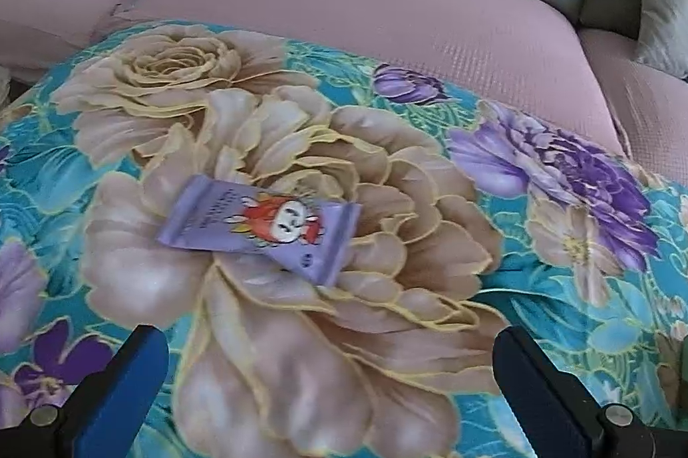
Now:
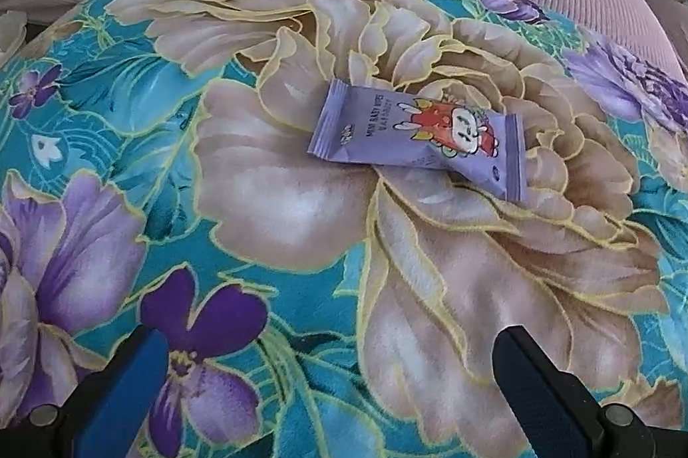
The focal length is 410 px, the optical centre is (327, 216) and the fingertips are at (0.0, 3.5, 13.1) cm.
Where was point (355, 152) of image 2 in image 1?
[191, 241]
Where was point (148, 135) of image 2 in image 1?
[59, 215]
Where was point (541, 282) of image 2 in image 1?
[349, 358]
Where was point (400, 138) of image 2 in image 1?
[224, 230]
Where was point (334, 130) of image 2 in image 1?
[180, 221]
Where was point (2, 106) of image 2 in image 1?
out of view
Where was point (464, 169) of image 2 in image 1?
[276, 257]
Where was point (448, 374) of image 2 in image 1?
[245, 426]
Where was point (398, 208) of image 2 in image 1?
[225, 286]
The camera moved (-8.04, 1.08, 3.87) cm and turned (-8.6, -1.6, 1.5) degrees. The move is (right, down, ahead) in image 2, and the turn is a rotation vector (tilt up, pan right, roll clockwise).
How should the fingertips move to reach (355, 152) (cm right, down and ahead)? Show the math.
Match in image 1: (191, 241)
Lens distortion: small
With the camera's turn undone = (191, 241) rotated by (8.6, 1.6, -1.5) degrees = (203, 183)
Shift in x = 203 - 355 = -152 px
Pixels from centre = 203 - 327 = -124 px
Depth = (focal length * move right - pixels from centre * move ahead) / shift = (410 * (-8.04) - (-124) * 3.87) / (-152) = (-3296.4 - (-479.88)) / (-152) = -2816.52 / (-152) = 18.5 cm
Right of the camera = (x - centre x) * depth / focal length = (355 - 327) * 18.5 / 410 = 1.3 cm
Down from the camera = (y - centre y) * depth / focal length = (152 - 216) * 18.5 / 410 = -2.9 cm
From the fingertips = (right, down, depth) - fingertips = (1.3, -2.9, 18.5) - (0.0, 3.5, 13.1) = (1.3, -6.4, 5.4) cm
Between the fingers? no
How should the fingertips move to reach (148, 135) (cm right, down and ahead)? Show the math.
Match in image 1: (59, 215)
Lens distortion: too large to triangulate
Estimated depth: about 19.4 cm
Right of the camera: about -9.3 cm
Down from the camera: about -4.2 cm
From the fingertips = (right, down, depth) - fingertips = (-9.3, -4.2, 19.4) - (0.0, 3.5, 13.1) = (-9.3, -7.7, 6.3) cm
Between the fingers? no
